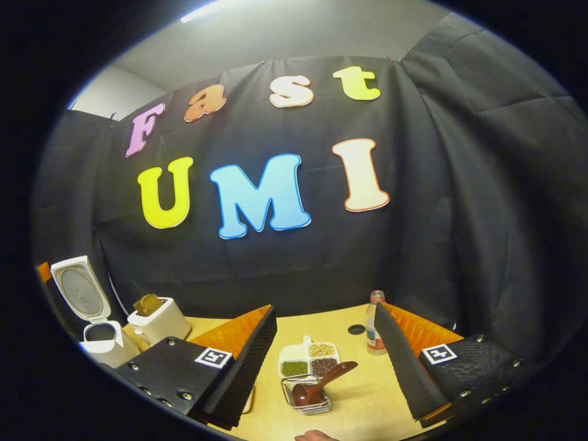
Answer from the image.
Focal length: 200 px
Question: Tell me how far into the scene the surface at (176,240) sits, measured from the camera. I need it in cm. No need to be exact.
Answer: Close to 72 cm.

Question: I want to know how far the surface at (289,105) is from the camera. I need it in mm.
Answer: 704 mm or so.

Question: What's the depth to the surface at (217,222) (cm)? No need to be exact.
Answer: The surface at (217,222) sits about 71 cm away.

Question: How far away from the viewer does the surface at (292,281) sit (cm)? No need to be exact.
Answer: That's 70 cm.

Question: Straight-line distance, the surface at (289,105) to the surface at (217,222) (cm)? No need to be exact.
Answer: approx 61 cm

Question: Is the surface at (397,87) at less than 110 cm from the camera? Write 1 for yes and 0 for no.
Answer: 1

